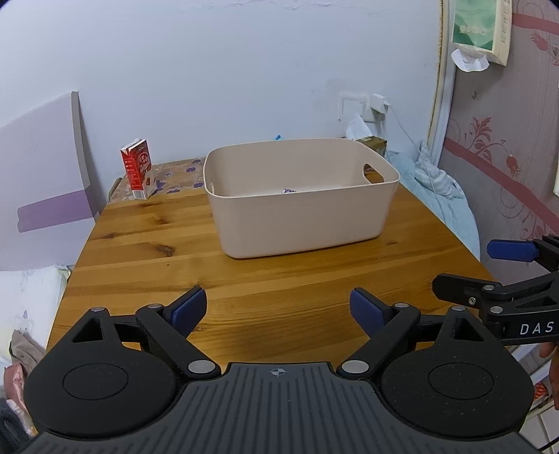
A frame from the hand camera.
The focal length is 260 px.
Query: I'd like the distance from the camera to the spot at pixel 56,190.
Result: The depth is 56 cm.
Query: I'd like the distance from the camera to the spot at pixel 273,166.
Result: The depth is 50 cm.
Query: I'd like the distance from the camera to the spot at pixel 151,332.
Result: The depth is 7 cm.
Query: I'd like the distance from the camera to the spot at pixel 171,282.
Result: The depth is 36 cm.
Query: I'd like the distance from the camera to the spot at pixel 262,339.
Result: The depth is 29 cm.
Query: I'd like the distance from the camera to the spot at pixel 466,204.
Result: The depth is 67 cm.
